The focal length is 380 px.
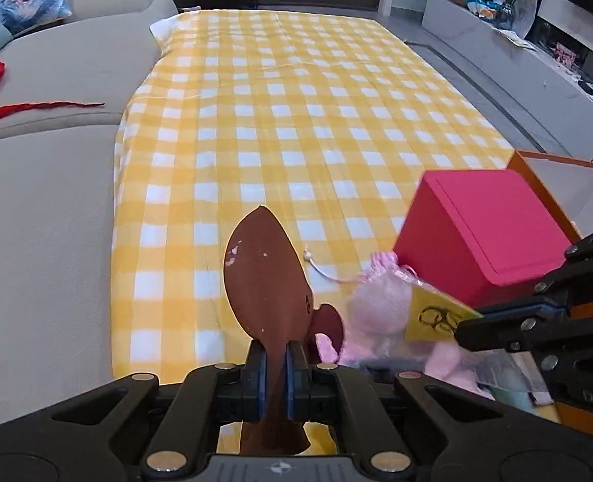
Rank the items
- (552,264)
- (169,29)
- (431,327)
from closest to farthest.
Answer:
(431,327), (552,264), (169,29)

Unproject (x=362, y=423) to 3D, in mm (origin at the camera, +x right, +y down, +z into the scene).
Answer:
(13, 36, 69)

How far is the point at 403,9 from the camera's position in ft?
8.072

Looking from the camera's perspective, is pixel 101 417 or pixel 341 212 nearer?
pixel 101 417

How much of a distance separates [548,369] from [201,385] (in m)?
0.114

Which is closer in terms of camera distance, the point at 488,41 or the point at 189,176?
the point at 189,176

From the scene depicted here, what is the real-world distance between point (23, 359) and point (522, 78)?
2201mm

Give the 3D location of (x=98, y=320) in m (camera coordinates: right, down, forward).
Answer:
(-0.179, 0.071, 0.309)

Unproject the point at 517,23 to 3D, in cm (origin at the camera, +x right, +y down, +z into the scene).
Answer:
(131.2, -129.3, 170.5)

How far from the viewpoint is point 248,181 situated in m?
0.434

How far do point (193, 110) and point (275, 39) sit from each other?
0.354 meters

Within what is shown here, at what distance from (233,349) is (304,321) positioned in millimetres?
147

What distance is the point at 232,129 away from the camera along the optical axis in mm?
503

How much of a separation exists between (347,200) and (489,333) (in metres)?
0.287

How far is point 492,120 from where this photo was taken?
1.495m

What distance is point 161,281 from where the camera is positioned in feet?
1.089

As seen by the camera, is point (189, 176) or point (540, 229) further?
point (189, 176)

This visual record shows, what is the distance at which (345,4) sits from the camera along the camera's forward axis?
2483 millimetres

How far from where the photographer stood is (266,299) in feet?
0.521

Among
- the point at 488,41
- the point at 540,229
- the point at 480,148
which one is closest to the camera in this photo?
the point at 540,229

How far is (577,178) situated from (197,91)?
22.50 inches

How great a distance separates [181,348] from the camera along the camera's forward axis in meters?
0.292

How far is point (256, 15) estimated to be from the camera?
2.876 feet
